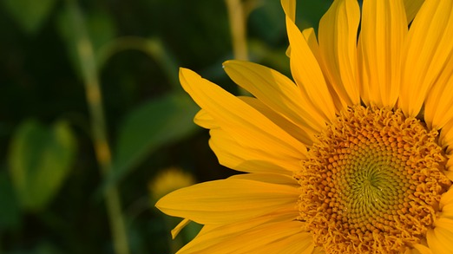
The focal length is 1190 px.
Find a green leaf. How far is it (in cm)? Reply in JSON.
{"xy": [152, 130], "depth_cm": 81.9}
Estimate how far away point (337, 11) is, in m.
0.55
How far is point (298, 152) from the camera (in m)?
0.58
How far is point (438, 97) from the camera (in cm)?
53.9
